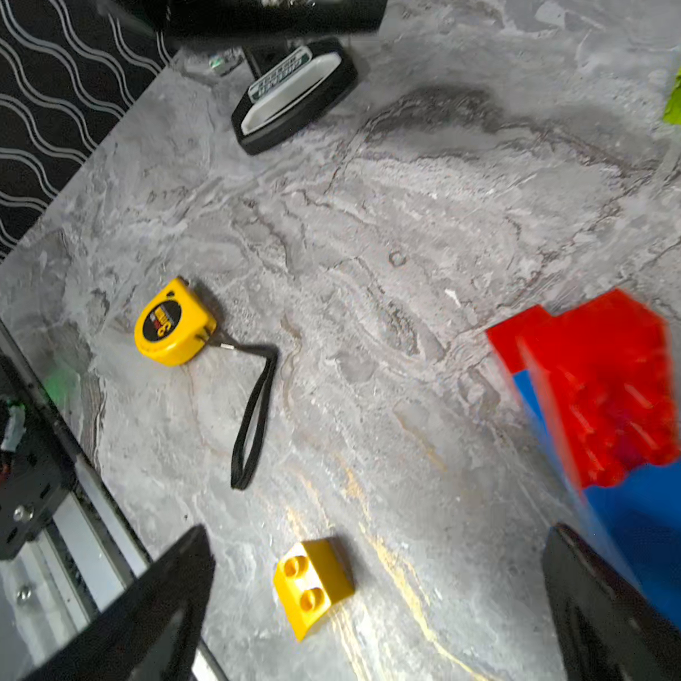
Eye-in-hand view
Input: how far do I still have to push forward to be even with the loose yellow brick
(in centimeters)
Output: 5.3 centimeters.
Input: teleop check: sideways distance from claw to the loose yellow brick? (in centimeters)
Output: Left by 3.4 centimeters.
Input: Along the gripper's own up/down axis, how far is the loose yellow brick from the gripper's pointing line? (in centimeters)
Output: Down by 9.5 centimeters.
